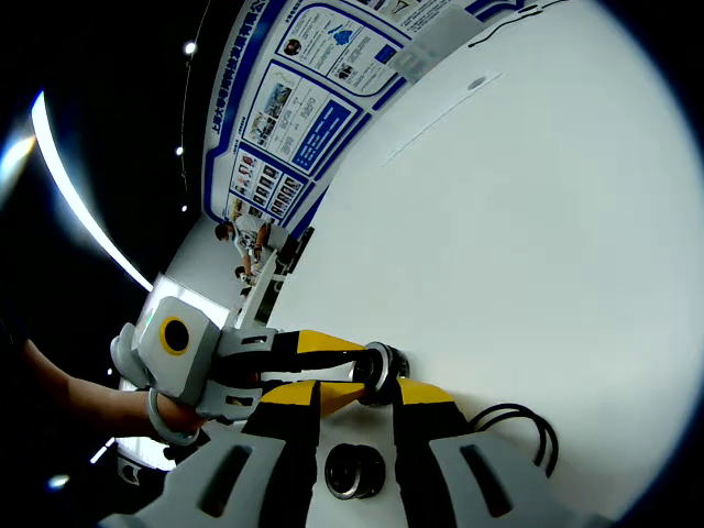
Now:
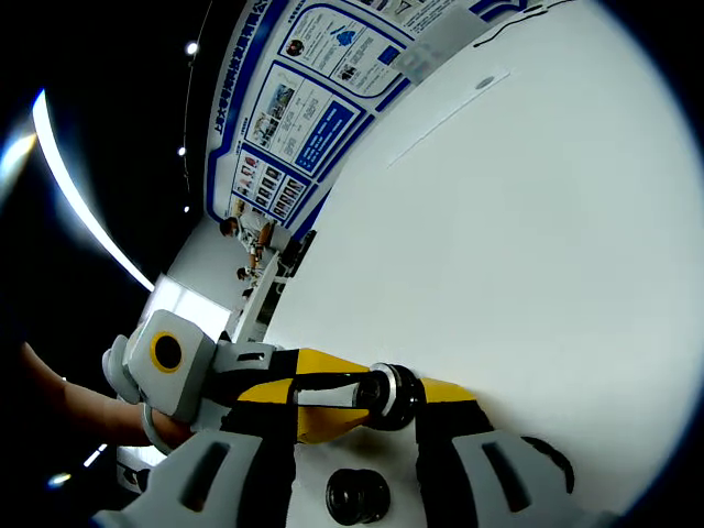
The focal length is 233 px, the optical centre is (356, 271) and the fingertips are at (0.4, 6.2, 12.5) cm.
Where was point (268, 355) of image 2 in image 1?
[271, 338]
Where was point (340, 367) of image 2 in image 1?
[337, 346]
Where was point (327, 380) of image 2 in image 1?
[325, 358]
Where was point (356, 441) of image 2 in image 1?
[354, 417]
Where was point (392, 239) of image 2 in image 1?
[387, 230]
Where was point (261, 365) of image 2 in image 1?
[264, 347]
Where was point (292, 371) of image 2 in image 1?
[293, 351]
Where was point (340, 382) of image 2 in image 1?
[337, 360]
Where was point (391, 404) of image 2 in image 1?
[383, 379]
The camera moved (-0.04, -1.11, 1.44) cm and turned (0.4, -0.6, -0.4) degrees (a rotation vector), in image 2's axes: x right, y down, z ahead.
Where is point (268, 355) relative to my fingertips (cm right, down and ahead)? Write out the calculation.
Same point in image 1: (271, 338)
Lens distortion: too large to triangulate
Estimated depth ≈ 14.9 cm
Right of the camera ≈ -6.2 cm
Down from the camera ≈ 6.0 cm
Offset = (right, down, depth) - fingertips = (-6.2, 6.0, 14.9) - (0.4, 6.2, 12.5) = (-6.6, -0.2, 2.4) cm
Between the fingers? no
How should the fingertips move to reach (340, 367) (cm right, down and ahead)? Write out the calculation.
Same point in image 1: (337, 346)
Lens distortion: too large to triangulate
Estimated depth ≈ 13.4 cm
Right of the camera ≈ -1.0 cm
Down from the camera ≈ 5.9 cm
Offset = (right, down, depth) - fingertips = (-1.0, 5.9, 13.4) - (0.4, 6.2, 12.5) = (-1.4, -0.3, 0.9) cm
Between the fingers? maybe
